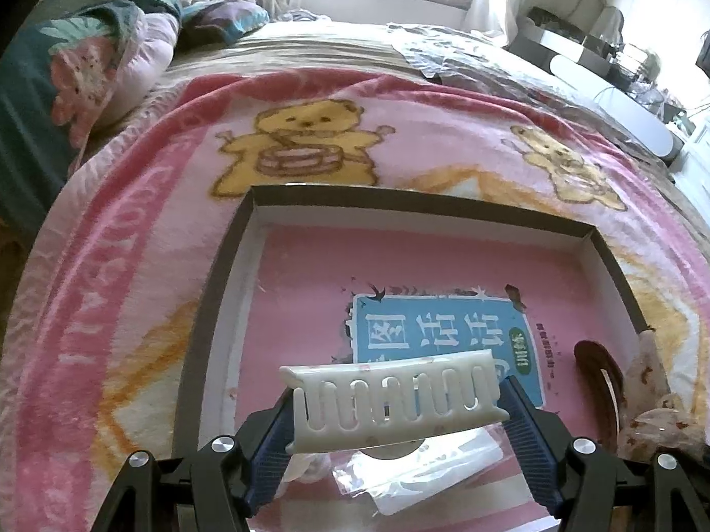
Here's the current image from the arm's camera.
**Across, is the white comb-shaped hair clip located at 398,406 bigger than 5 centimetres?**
no

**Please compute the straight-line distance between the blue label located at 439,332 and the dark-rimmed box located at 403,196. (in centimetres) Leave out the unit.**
10.2

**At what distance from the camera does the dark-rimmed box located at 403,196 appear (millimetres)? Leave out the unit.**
221

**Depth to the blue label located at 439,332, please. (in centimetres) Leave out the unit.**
19.7

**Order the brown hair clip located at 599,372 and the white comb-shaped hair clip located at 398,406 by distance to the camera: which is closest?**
white comb-shaped hair clip

